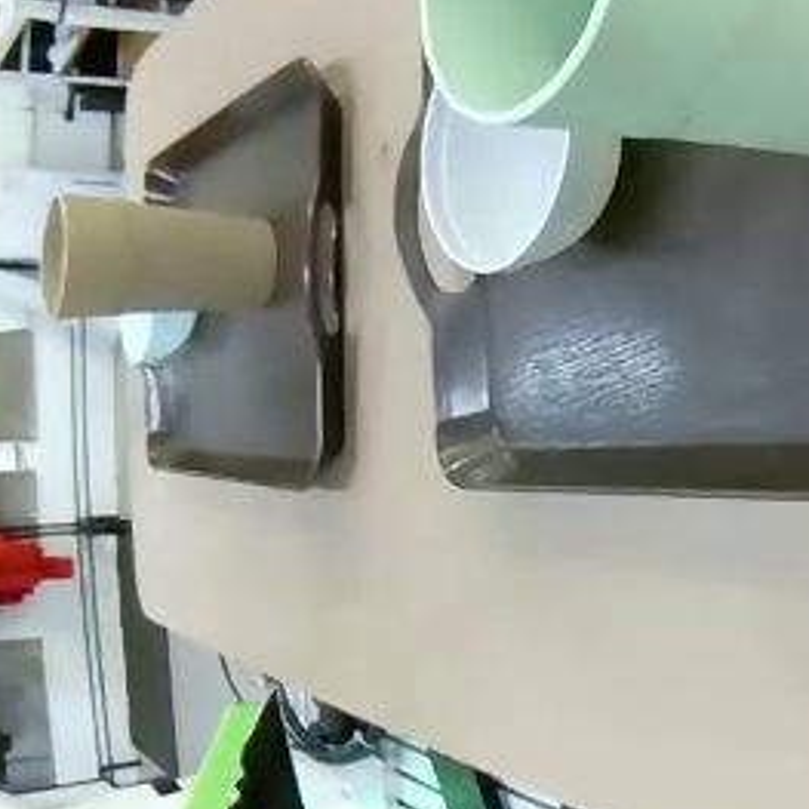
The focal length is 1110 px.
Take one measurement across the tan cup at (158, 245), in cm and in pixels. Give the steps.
True span ≈ 7.0 cm
Edge pixels: (158, 207), (158, 309)
Apparent span = 309 − 207 = 102 px
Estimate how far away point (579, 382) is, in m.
0.51
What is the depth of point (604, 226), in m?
0.49
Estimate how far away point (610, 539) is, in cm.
50.5
